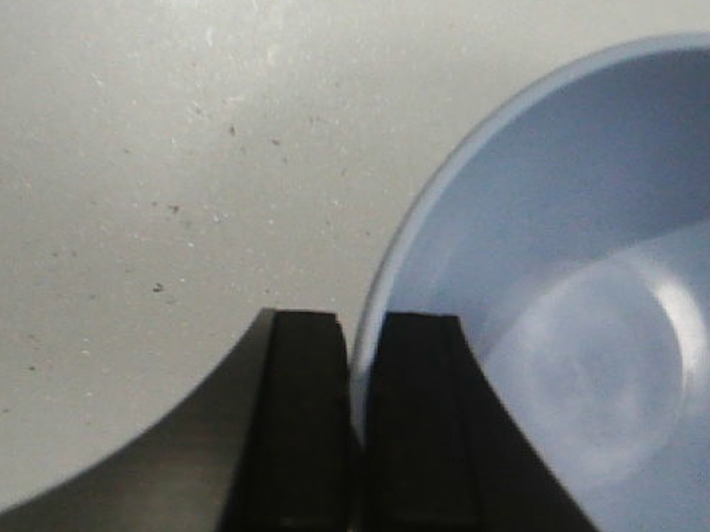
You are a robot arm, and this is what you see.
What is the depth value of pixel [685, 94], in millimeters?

Roughly 138 mm.

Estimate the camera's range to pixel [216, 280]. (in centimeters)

Depth: 20.6 cm.

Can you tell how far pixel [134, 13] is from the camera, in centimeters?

Depth: 20.6 cm.

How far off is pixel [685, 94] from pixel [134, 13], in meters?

About 0.152 m, straight-line.

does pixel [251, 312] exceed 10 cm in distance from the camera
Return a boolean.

true

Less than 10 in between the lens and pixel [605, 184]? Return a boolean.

true

